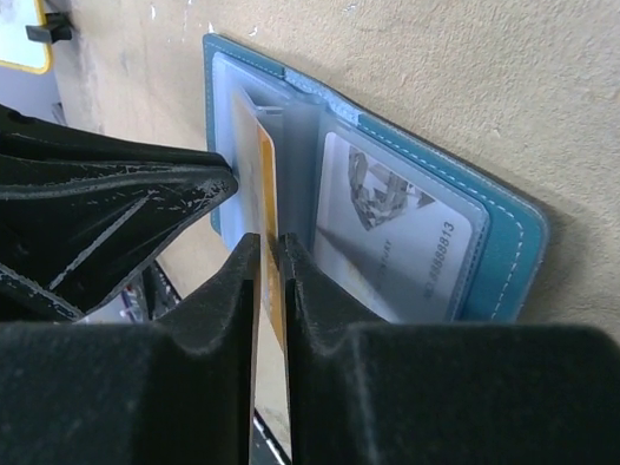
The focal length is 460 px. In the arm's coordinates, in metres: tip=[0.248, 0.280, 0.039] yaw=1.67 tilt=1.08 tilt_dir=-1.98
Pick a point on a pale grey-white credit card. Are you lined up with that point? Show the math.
Pale grey-white credit card: pixel (397, 235)
Going straight down, the gripper lands at: (277, 238)
Error right in the image ≈ 0.037 m
Error up in the image ≈ 0.015 m
Image right, in the arm's axes = (cos(yaw), sin(yaw)) = (cos(1.67), sin(1.67)) = (-0.099, 0.995)
Image up, in the arm's axes = (-sin(yaw), cos(yaw)) = (-0.995, -0.099)
Move = error right × image right + error up × image up = 0.037 × (-0.099, 0.995) + 0.015 × (-0.995, -0.099) = (-0.019, 0.035) m
New position = tip + move = (0.248, 0.280) + (-0.019, 0.035) = (0.229, 0.315) m
Distance to move = √((-0.019)² + 0.035²) = 0.040 m
Lined up (within 0.02 m)? 0.040 ≥ 0.02, so no
